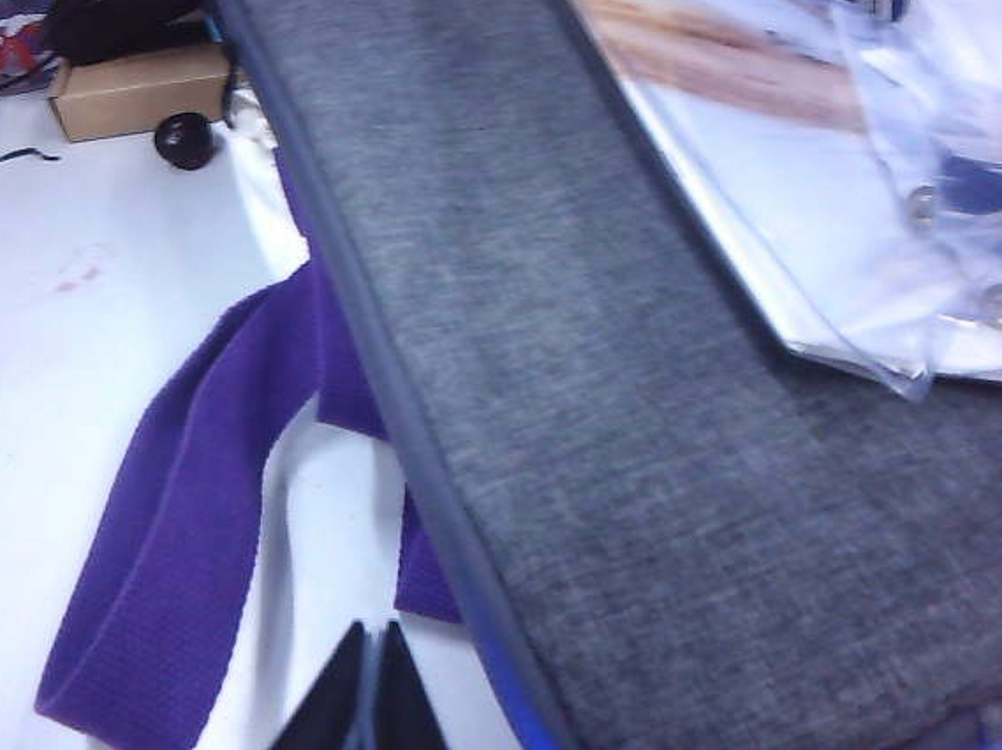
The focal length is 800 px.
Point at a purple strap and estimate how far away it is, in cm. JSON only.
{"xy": [184, 522], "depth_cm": 19.7}
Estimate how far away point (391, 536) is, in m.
0.241
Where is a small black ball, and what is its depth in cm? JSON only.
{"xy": [187, 139], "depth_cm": 41.2}
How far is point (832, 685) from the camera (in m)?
0.125
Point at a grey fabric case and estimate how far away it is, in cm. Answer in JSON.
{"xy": [580, 347], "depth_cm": 18.2}
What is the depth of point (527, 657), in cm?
13.2
